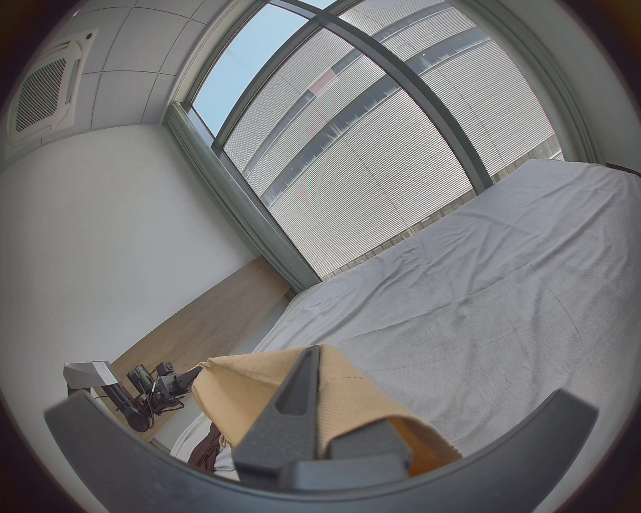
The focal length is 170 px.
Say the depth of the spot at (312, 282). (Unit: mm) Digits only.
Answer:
1414
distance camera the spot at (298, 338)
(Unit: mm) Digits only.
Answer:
764
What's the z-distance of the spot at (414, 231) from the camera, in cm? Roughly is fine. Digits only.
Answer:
107
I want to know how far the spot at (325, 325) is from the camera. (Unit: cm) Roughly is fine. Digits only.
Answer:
72
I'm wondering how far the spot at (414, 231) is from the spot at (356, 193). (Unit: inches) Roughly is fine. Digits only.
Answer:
18
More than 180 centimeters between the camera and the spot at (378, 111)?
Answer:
No.
